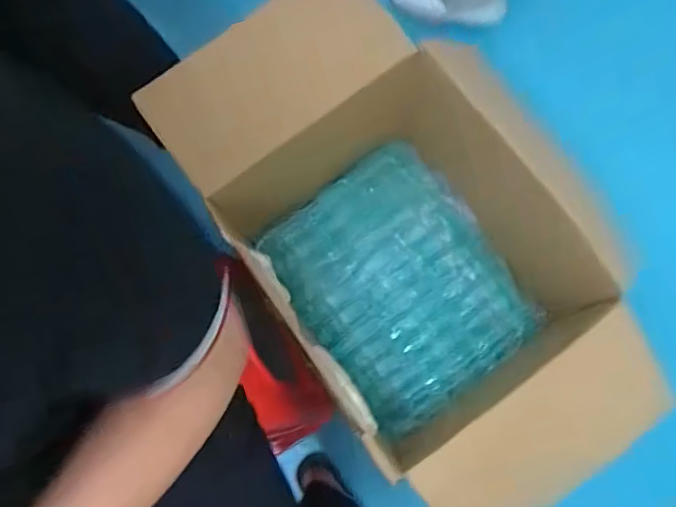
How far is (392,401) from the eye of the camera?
0.95 metres

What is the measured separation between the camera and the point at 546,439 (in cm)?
90.7

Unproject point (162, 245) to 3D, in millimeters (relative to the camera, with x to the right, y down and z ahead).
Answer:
(-330, -12, 1020)

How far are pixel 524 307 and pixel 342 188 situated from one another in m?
0.43

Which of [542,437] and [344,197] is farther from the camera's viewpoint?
[344,197]

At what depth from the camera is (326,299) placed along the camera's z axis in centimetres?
100.1

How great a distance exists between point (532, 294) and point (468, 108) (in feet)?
1.27

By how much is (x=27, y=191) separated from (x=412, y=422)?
76.7 cm

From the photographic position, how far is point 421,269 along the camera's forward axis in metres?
1.01

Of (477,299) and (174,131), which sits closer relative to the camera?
(174,131)

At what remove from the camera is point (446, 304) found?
1000 mm

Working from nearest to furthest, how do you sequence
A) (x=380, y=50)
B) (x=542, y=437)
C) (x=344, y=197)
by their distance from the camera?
(x=380, y=50)
(x=542, y=437)
(x=344, y=197)

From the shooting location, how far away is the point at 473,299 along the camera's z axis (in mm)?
1002

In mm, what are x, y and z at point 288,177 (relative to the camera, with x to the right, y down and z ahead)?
(-95, -149, 1061)

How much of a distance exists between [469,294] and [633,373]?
324 mm

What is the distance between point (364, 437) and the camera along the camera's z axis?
0.72 meters

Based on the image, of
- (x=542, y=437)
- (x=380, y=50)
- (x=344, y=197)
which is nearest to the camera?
(x=380, y=50)

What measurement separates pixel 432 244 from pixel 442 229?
3.6cm

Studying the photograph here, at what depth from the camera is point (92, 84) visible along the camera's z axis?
2.830 ft

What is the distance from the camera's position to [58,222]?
949mm

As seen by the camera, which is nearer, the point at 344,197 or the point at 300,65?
the point at 300,65

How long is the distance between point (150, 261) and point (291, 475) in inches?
19.43

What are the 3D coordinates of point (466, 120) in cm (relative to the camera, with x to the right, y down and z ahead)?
(23.2, -23.7, 94.4)
